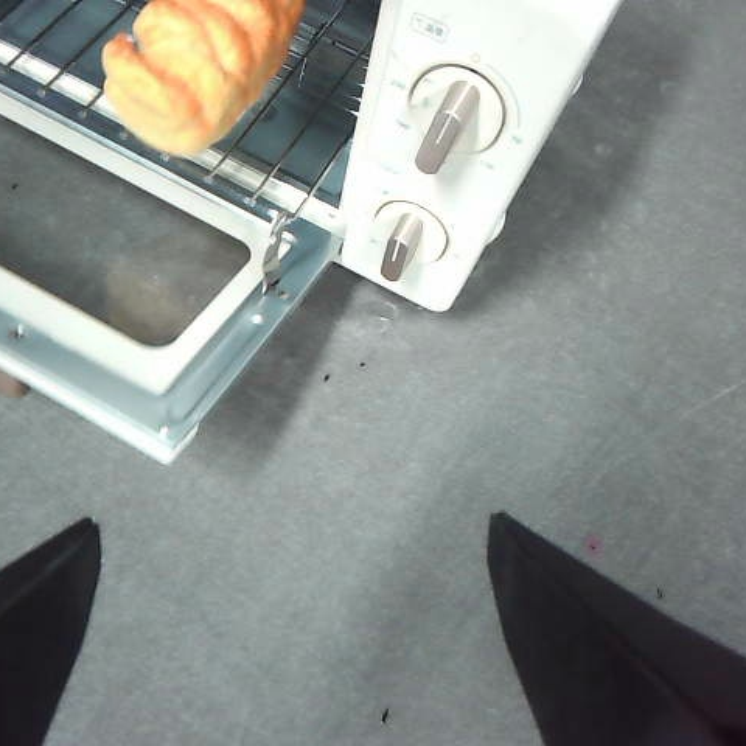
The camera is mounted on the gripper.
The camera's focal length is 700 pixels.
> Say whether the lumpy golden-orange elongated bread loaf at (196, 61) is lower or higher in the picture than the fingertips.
higher
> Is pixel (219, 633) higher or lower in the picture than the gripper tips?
lower
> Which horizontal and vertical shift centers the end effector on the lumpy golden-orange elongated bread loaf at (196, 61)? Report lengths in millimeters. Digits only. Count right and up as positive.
[-42, 87]
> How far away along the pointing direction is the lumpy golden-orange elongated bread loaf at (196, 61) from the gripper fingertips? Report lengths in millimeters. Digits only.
227
